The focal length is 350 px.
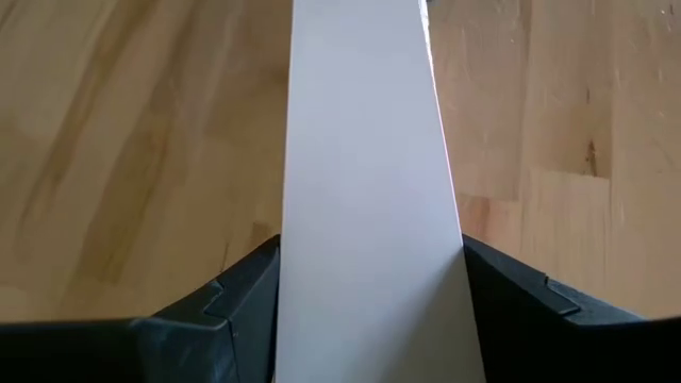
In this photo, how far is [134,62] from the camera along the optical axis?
215 mm

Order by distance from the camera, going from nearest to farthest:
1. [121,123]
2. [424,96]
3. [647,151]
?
1. [424,96]
2. [647,151]
3. [121,123]

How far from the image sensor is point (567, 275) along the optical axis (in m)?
0.160

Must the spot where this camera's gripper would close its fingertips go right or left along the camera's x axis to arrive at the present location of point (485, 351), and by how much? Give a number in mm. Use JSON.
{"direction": "right", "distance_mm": 24}

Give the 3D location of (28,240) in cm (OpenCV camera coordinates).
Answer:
(-17.2, 2.7, 18.9)

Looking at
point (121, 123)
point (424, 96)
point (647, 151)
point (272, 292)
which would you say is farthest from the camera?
point (121, 123)

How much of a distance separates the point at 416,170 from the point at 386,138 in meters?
0.013

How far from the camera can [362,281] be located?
0.287ft

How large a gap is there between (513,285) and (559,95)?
157mm

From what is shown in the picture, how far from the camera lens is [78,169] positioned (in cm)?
19.8

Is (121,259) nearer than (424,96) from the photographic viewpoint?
No

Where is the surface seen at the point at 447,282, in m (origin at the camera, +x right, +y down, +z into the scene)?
(0.027, 0.023, 0.088)

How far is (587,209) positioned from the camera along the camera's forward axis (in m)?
0.167

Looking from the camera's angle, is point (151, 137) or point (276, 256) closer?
point (276, 256)

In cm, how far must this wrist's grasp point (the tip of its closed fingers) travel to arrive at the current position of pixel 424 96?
5.2

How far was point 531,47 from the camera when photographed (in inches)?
7.59

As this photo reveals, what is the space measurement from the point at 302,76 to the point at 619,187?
0.164 meters

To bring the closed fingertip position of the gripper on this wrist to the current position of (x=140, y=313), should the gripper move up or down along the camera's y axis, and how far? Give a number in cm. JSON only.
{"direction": "down", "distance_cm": 4.3}

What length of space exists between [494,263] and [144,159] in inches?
7.51

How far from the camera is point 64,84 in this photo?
8.46 inches

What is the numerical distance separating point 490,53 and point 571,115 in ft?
0.181

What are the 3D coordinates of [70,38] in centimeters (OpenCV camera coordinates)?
(-17.7, -10.1, 22.4)

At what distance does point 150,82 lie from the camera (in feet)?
0.687

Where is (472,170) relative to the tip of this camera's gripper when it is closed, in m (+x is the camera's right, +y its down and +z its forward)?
(0.058, -0.030, 0.068)

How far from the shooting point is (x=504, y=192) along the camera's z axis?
0.567 feet

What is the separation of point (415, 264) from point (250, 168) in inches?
4.91
